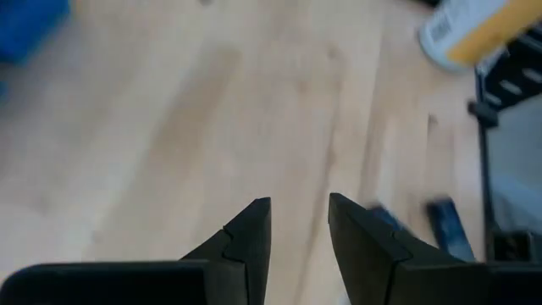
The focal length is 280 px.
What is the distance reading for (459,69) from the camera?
44.2cm

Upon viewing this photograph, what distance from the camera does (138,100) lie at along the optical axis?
0.940 ft

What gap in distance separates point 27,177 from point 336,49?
0.39 meters

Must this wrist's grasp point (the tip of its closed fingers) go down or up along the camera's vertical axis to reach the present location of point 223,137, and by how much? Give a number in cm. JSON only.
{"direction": "up", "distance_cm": 3.8}

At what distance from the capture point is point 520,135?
0.66 meters

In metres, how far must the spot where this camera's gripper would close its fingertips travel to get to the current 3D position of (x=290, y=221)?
0.18

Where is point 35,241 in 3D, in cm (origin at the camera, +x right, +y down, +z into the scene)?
(-19.2, 6.9, 21.9)

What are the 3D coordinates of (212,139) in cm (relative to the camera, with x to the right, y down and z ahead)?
(-6.5, -1.7, 29.4)

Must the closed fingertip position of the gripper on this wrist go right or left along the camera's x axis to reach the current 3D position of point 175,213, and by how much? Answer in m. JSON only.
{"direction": "left", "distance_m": 0.101}

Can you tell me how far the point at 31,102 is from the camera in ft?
0.84

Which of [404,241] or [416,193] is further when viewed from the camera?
[416,193]

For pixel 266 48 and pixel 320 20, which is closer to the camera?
pixel 266 48

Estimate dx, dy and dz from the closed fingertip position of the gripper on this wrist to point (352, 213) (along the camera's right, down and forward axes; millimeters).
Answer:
(15, -1, -24)

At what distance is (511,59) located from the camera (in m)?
0.55

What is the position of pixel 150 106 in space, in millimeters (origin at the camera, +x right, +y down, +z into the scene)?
(-129, -51, 288)

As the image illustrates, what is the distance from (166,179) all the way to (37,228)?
106 mm

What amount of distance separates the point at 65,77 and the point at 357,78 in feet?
1.15

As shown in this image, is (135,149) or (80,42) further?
(80,42)

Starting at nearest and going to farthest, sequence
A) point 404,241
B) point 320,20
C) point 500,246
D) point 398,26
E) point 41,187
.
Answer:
point 404,241 → point 41,187 → point 500,246 → point 320,20 → point 398,26

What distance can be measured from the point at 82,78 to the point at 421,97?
1.442ft

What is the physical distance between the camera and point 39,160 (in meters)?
0.24

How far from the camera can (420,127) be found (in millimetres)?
387

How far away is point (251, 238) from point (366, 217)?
3.6 centimetres

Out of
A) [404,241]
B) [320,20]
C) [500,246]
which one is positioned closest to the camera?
[404,241]

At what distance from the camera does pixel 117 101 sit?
0.28 metres

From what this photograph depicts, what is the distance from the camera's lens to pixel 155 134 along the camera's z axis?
0.914ft

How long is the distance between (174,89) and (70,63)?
0.10m
